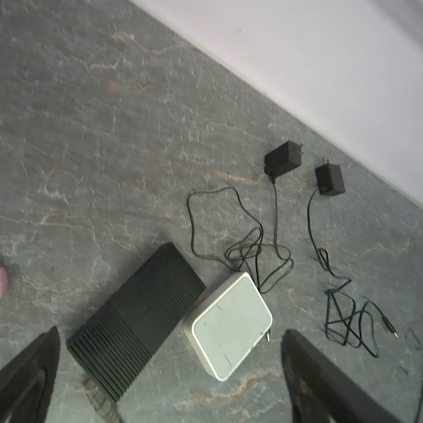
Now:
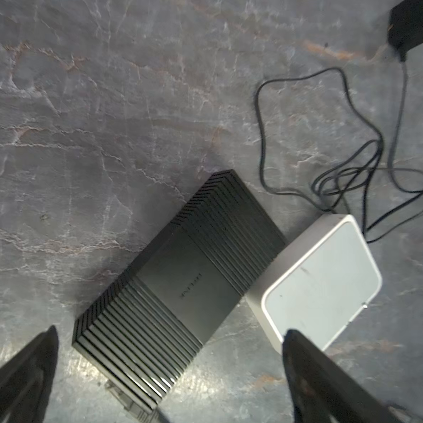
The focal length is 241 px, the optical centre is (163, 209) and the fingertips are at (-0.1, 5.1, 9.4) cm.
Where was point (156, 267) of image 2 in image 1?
[123, 300]
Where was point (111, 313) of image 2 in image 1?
[94, 329]
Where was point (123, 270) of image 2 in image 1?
[102, 305]
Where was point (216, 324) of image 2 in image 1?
[161, 341]
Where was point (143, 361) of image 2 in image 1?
[112, 365]
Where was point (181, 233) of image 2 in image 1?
[140, 279]
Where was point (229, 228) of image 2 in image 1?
[170, 278]
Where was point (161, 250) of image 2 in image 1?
[127, 290]
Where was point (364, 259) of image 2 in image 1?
[260, 303]
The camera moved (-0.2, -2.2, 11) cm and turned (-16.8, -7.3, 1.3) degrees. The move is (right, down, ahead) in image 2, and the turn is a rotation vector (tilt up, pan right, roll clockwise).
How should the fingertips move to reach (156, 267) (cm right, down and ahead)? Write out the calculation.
Same point in image 1: (123, 300)
Lens distortion: small, but non-square pixels can throw off triangulation
Estimated depth ≈ 15.0 cm
Right of the camera ≈ -0.4 cm
Down from the camera ≈ 3.3 cm
From the fingertips = (right, down, depth) − fingertips = (-0.4, 3.3, 15.0) − (-0.1, 5.1, 9.4) = (-0.3, -1.8, 5.6) cm
Would the fingertips close on that exact spot? no
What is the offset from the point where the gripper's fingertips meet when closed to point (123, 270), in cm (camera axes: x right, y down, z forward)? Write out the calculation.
Same point in image 1: (102, 305)
Lens distortion: small, but non-square pixels can throw off triangulation
Estimated depth ≈ 17.0 cm
Right of the camera ≈ -2.8 cm
Down from the camera ≈ 4.0 cm
From the fingertips = (right, down, depth) − fingertips = (-2.8, 4.0, 17.0) − (-0.1, 5.1, 9.4) = (-2.7, -1.1, 7.6) cm
Would the fingertips close on that exact spot? no
